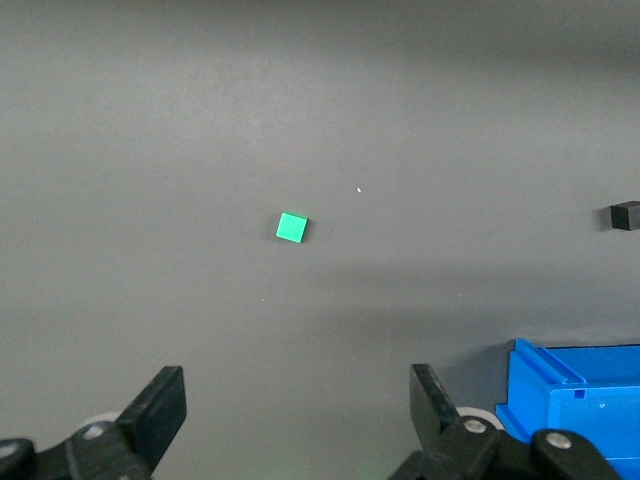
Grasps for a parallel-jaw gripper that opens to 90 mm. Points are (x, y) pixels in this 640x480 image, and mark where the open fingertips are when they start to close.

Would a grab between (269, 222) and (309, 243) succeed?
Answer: Yes

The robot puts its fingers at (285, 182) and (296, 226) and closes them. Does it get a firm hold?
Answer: No

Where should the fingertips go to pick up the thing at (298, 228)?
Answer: [[273, 221], [310, 232]]

